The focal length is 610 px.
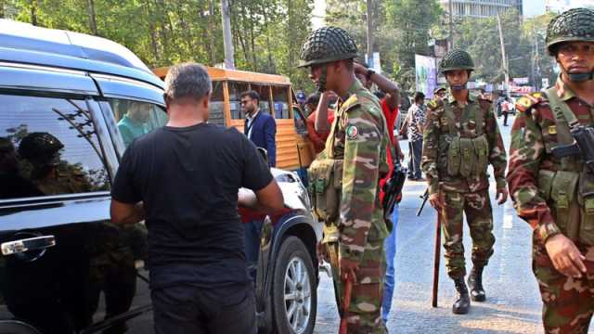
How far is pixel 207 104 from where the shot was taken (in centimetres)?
241

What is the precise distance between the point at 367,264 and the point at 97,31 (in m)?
18.7

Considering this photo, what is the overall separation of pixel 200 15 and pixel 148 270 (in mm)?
23095

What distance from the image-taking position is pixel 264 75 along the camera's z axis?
12.1 metres

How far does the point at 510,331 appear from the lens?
4.32m

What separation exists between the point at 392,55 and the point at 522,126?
2180 inches

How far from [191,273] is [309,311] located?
2092 mm

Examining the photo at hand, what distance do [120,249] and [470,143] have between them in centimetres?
307

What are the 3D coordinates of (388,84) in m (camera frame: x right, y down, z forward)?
(0.60, -0.54, 3.95)

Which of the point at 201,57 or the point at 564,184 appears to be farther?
the point at 201,57

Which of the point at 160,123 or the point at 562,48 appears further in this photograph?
the point at 160,123

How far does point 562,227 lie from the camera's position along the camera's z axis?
8.91ft

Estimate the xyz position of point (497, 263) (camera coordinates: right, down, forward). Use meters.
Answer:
(2.03, 0.97, 6.13)

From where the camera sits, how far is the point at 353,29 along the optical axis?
54125 millimetres

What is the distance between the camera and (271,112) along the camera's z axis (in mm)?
12086

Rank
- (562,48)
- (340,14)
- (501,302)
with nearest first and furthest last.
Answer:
(562,48) → (501,302) → (340,14)

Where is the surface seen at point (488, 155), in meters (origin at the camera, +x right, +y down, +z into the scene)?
(1.54, -0.09, 4.87)

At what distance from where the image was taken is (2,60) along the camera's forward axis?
2314 mm

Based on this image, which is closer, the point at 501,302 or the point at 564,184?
the point at 564,184

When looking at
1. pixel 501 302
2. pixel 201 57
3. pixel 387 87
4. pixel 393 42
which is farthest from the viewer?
pixel 393 42

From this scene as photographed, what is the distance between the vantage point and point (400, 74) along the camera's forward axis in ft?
174

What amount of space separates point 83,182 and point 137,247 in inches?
14.5

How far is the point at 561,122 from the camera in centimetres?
268
